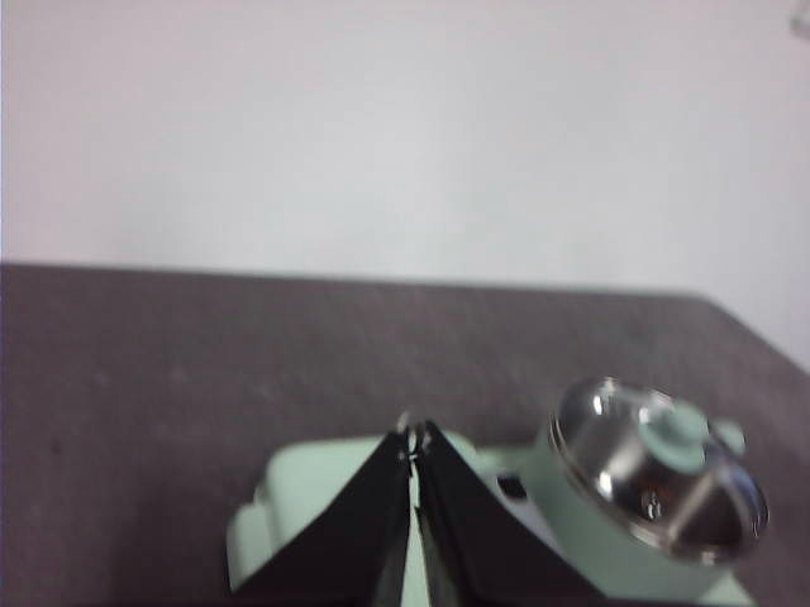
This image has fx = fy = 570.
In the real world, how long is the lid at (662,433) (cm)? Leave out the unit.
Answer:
16.1
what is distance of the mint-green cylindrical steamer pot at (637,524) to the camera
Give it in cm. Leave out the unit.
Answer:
35.5
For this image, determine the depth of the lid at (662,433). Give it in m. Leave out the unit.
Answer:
0.398
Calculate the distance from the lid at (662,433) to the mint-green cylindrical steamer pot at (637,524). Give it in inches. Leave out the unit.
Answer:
2.8
